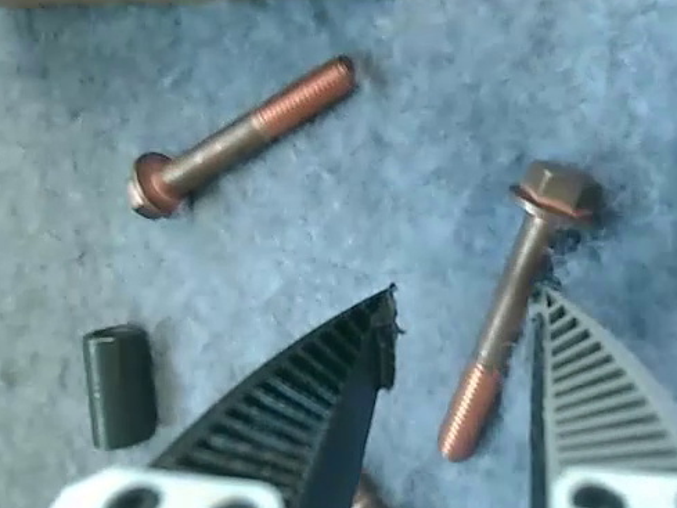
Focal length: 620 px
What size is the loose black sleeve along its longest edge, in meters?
About 0.036 metres

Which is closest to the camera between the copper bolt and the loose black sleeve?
The copper bolt

